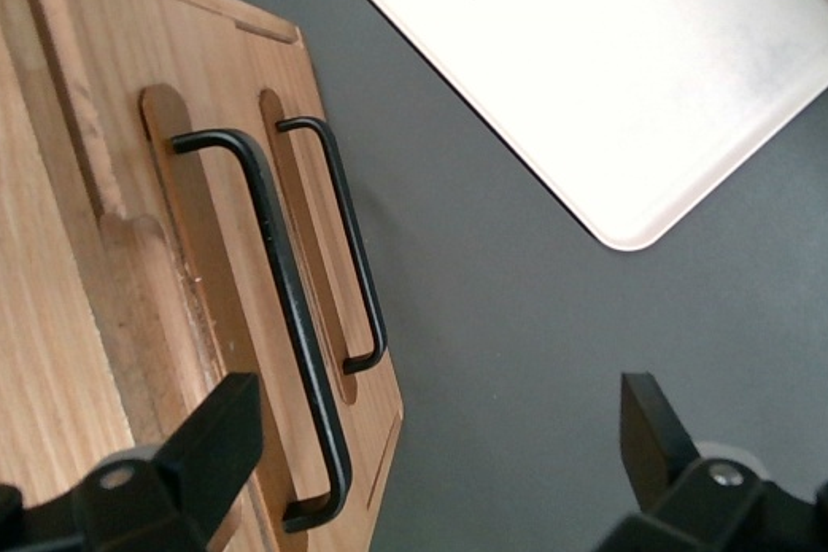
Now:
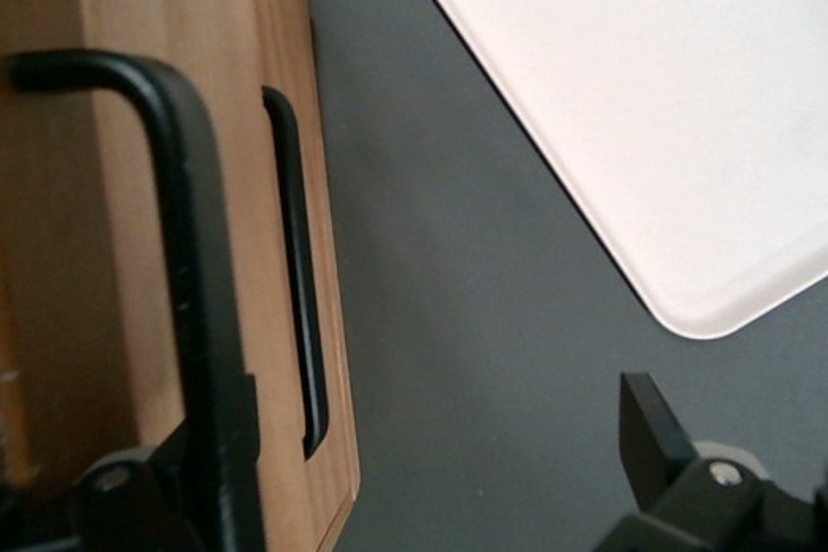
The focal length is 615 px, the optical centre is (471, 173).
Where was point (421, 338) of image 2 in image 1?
[432, 287]
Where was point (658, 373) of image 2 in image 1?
[609, 281]
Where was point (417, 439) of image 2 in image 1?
[440, 366]
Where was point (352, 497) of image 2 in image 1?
[399, 418]
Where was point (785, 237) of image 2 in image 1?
[681, 167]
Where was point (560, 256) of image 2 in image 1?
[524, 209]
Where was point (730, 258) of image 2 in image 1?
[645, 189]
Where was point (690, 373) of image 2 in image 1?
[631, 277]
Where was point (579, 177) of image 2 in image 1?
[529, 148]
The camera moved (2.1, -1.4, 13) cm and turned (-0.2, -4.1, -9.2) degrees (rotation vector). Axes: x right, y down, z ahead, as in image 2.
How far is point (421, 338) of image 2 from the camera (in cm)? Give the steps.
Same point in image 1: (432, 287)
Lens distortion: small
Without the rotation = (432, 287) rotated by (0.2, 4.1, 9.2) degrees = (458, 280)
Shift in y = 280 - 338 = -58 px
Pixels from centre = 280 - 173 = 107 px
Depth = (focal length * move down - pixels from centre * move ahead) / shift = (615 * (-1.4) - 107 * 13) / (-58) = (-861 - 1391) / (-58) = -2252 / (-58) = 38.8 cm
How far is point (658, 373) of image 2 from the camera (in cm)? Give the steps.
Same point in image 1: (609, 281)
Lens distortion: small
Without the rotation = (609, 281) rotated by (0.2, 4.1, 9.2) degrees = (636, 305)
Shift in y = 305 - 373 = -68 px
Pixels from centre = 305 - 173 = 132 px
Depth = (focal length * move down - pixels from centre * move ahead) / shift = (615 * (-1.4) - 132 * 13) / (-68) = (-861 - 1716) / (-68) = -2577 / (-68) = 37.9 cm
